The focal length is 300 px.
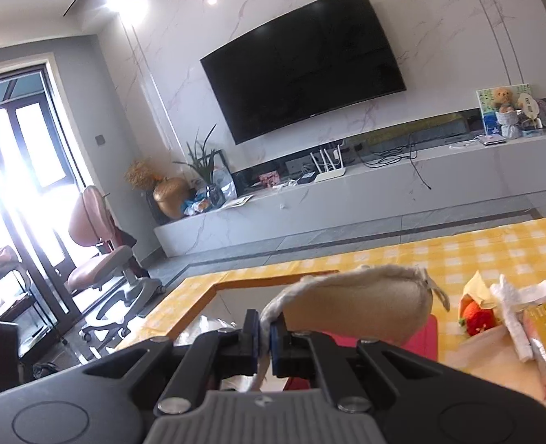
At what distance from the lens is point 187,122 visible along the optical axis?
2.154 metres

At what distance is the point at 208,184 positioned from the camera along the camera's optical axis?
6.840ft

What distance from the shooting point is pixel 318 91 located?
160.8 centimetres

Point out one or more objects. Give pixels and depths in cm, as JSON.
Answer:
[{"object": "red knitted fruit", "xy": [478, 320], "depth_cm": 26.2}]

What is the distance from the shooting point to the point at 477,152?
1.248 metres

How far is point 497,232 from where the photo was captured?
1.445ft

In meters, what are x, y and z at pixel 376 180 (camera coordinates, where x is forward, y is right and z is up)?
(1.547, 0.547, 0.224)

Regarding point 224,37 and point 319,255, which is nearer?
point 319,255

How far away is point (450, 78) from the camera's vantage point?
1.344m

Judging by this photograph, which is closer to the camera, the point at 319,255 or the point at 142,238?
the point at 319,255

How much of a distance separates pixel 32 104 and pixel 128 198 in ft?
5.779

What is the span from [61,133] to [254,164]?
67.31 inches

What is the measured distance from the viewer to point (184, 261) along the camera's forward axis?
2.231 m

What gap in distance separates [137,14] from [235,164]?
156.9cm

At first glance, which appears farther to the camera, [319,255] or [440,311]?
[319,255]

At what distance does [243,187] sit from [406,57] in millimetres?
1429

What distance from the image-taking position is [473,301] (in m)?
0.290

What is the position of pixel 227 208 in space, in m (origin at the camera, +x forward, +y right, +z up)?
(2.004, -0.302, 0.090)
